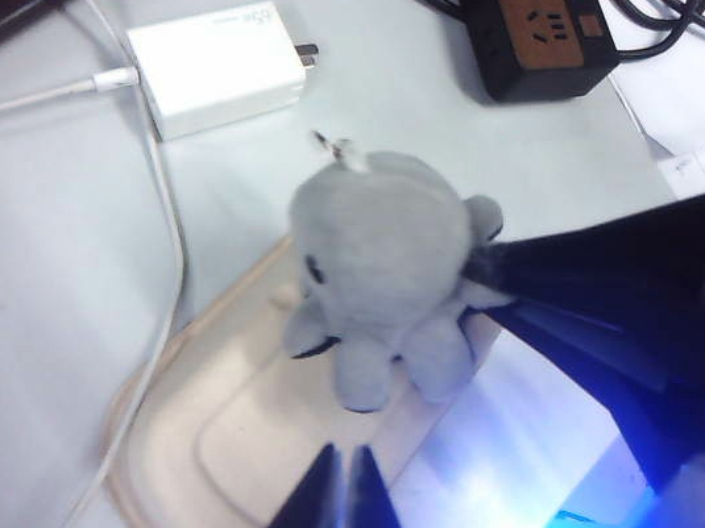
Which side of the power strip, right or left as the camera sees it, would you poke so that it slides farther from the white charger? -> left
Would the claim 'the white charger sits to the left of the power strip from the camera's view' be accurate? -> yes
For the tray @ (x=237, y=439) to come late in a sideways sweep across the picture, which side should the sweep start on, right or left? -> right
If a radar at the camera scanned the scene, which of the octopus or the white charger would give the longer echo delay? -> the white charger
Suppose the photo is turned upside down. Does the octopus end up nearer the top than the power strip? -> yes
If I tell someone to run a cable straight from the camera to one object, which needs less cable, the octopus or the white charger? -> the octopus
